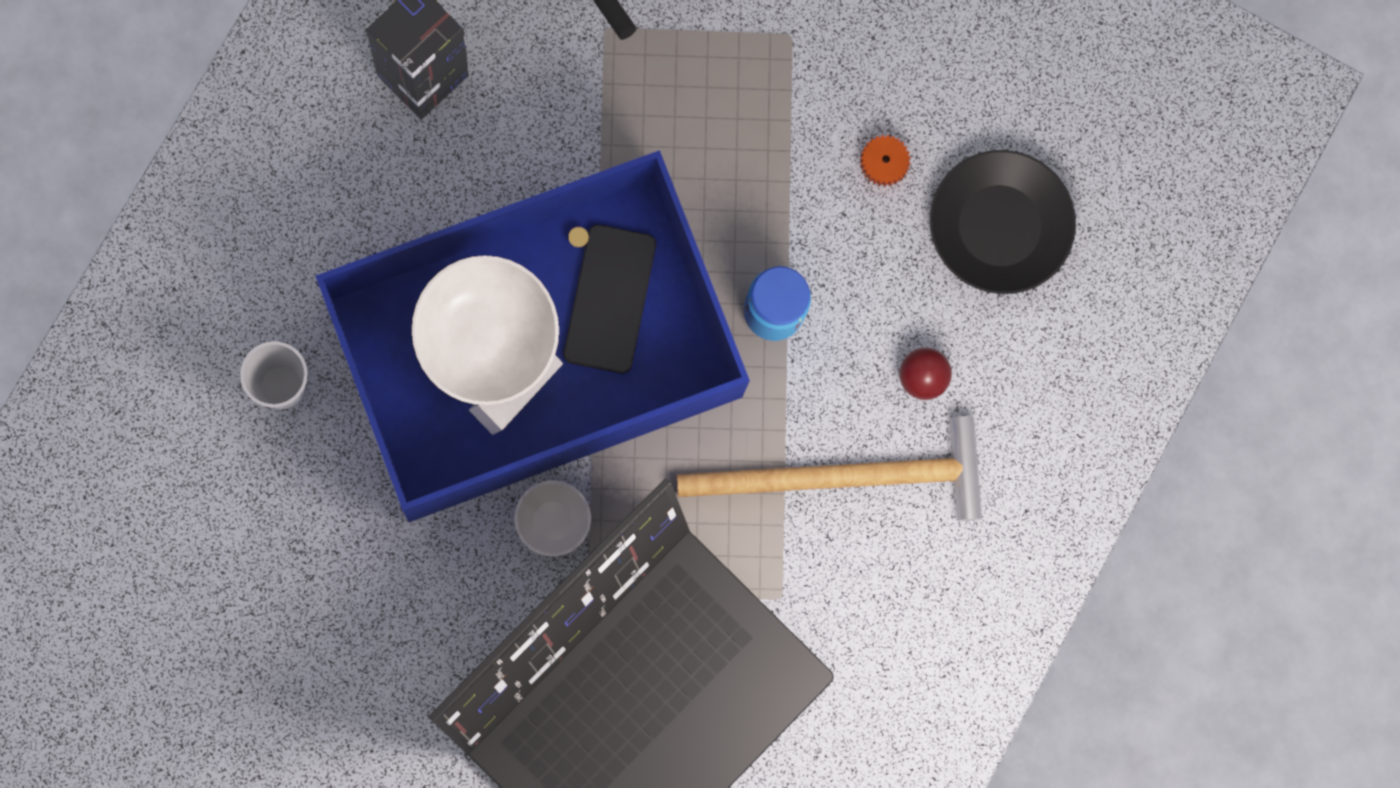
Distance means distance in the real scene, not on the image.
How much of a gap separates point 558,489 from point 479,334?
0.189 meters

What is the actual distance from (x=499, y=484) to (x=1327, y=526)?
4.791 feet

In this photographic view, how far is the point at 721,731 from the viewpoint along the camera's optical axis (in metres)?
2.963

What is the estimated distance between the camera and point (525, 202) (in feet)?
9.600

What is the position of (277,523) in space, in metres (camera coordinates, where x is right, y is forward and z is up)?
(-0.447, 2.985, -0.137)

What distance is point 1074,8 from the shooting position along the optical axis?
311.4 cm

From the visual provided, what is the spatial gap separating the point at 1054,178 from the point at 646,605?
25.20 inches

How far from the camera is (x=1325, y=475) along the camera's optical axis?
12.949ft

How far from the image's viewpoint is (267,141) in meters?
3.046

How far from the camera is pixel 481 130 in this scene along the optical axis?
3.059m

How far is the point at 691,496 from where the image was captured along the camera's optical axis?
2.997 metres

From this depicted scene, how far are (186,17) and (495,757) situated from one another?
57.21 inches

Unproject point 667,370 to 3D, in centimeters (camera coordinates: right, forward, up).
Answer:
(-3.5, 302.6, 2.5)

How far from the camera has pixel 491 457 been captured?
3002 millimetres
